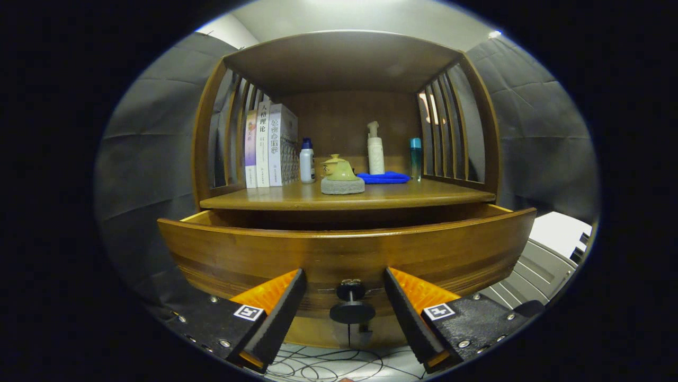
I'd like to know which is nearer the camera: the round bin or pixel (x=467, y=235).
not found
Is there a wooden cabinet in this image?
yes
How far from the camera would you say pixel (x=340, y=104) is in cm?
51.8
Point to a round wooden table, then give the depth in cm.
round wooden table not visible
what depth is the dark round knob at
Answer in cm.
10.6
Where in the image do you see the countertop, and how far from the camera (in cm)?
(x=371, y=199), 23.8 cm
